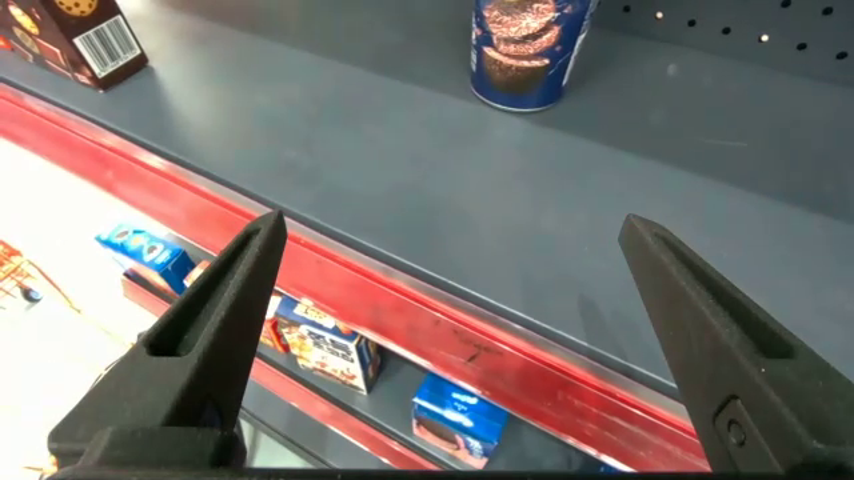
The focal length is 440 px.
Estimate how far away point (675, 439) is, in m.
0.168
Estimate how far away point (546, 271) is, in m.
0.207
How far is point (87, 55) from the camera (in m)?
0.276
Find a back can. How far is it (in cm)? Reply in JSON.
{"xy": [529, 32], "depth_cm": 24.1}
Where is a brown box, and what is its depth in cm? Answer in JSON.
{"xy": [70, 35], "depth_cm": 26.7}
